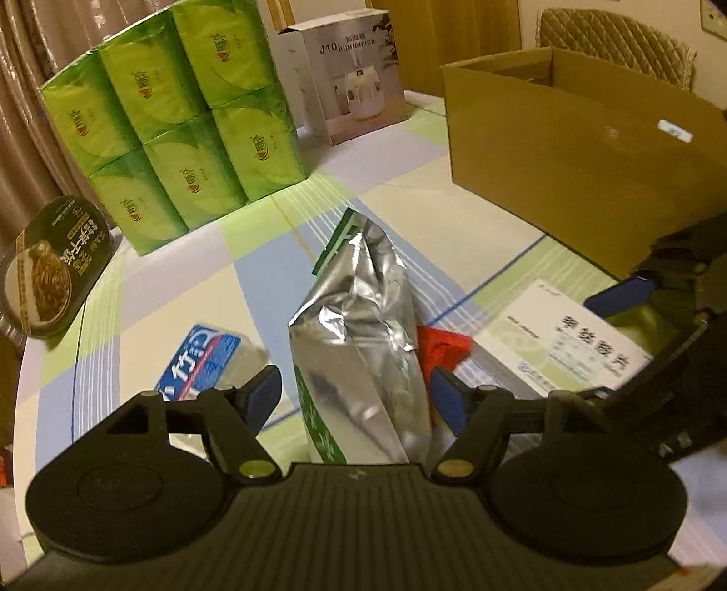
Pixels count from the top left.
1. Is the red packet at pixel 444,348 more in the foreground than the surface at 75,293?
yes
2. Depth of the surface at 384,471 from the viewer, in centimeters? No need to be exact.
The camera sees the surface at 384,471 at a depth of 6 cm.
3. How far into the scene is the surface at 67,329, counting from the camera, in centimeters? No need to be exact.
Relative to the camera, the surface at 67,329 sits at a depth of 31 cm.
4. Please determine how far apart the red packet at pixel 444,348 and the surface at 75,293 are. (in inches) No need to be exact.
The 3D distance between the red packet at pixel 444,348 and the surface at 75,293 comes to 17 in.
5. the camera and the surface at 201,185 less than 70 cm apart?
yes
